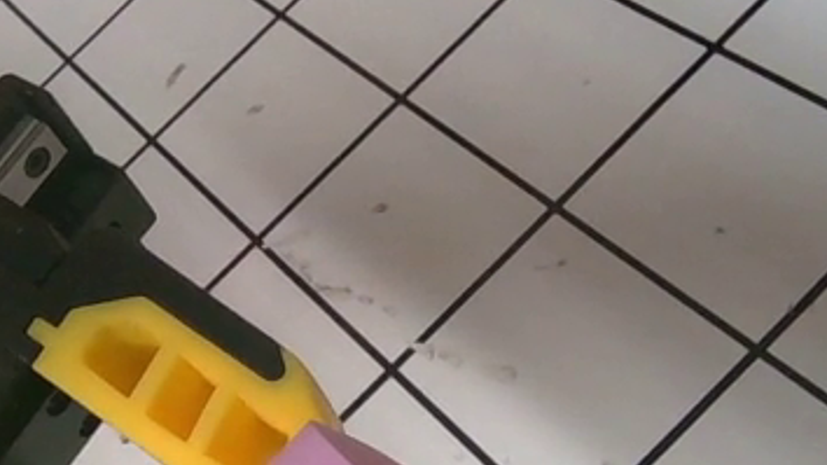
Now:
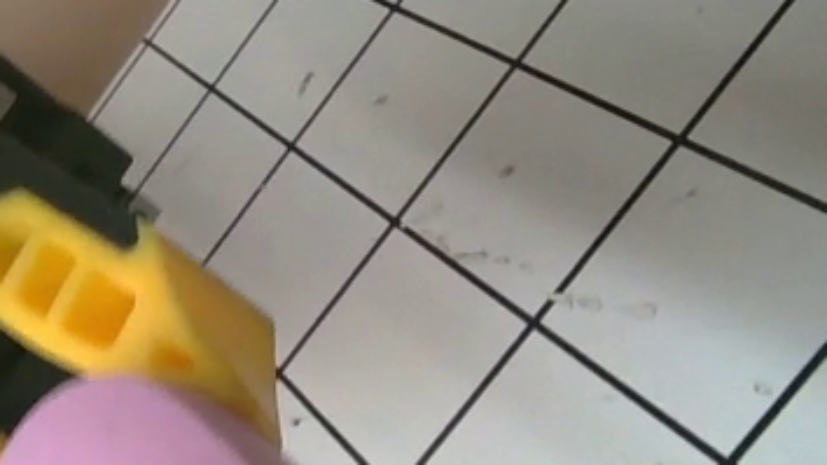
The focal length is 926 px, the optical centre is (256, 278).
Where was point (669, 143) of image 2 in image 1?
[544, 209]
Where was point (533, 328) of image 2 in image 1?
[390, 375]
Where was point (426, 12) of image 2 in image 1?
[313, 27]
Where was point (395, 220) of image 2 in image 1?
[258, 239]
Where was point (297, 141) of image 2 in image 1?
[159, 136]
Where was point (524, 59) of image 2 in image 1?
[409, 96]
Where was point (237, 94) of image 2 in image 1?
[96, 72]
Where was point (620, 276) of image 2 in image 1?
[482, 335]
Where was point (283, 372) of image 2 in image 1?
hidden
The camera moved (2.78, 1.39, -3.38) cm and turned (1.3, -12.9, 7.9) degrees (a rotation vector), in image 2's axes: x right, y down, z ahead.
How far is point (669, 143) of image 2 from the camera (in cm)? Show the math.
In image 1: (544, 209)
Lens distortion: small
With the camera's turn undone = (544, 209) rotated by (-1.3, 12.9, -7.9) degrees = (780, 166)
Shift in x = 780 − 669 = 111 px
Pixels from centre = 780 − 256 = 524 px
Depth = (focal length × move right − pixels from centre × move ahead) / shift = (926 × 2.78 − 524 × (-3.38)) / 111 = (2574.28 − (-1771.12)) / 111 = 4345.4 / 111 = 39.1 cm
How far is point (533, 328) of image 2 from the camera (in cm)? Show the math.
In image 1: (390, 375)
Lens distortion: small
With the camera's turn undone = (390, 375) rotated by (-1.3, 12.9, -7.9) degrees = (629, 367)
Shift in x = 629 − 533 = 96 px
Pixels from centre = 629 − 256 = 373 px
Depth = (focal length × move right − pixels from centre × move ahead) / shift = (926 × 2.78 − 373 × (-3.38)) / 96 = (2574.28 − (-1260.74)) / 96 = 3835.02 / 96 = 39.9 cm
